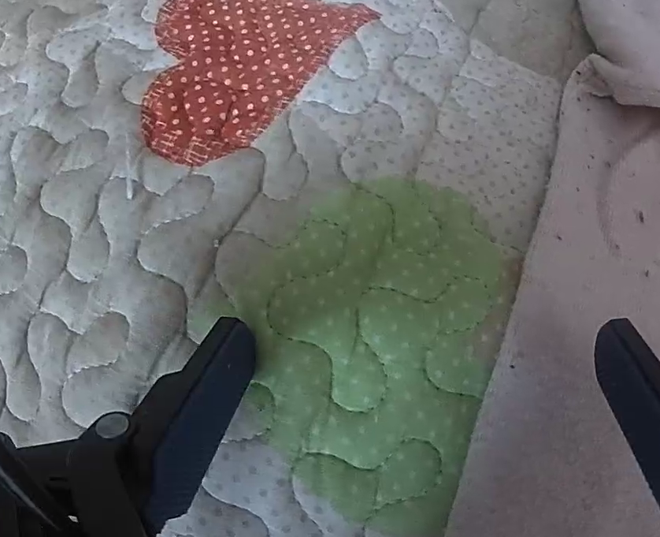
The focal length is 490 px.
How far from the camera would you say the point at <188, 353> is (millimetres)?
124 mm
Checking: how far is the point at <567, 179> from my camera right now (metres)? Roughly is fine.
0.15 m
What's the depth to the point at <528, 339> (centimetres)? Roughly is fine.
13 cm
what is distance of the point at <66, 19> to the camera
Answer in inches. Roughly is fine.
6 in
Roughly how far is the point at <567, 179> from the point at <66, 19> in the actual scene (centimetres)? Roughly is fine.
20 cm
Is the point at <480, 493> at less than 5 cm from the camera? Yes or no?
No
